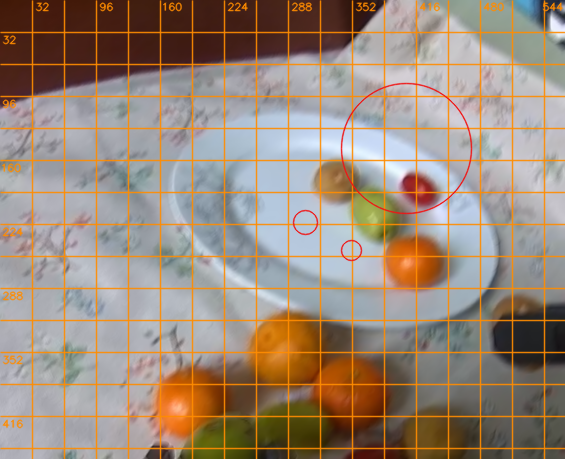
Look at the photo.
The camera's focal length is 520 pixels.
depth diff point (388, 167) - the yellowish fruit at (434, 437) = 18 cm
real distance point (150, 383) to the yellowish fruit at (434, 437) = 12 cm
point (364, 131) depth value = 40 cm
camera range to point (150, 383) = 22 cm
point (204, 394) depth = 19 cm
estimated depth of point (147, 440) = 20 cm
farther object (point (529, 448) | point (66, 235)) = point (66, 235)
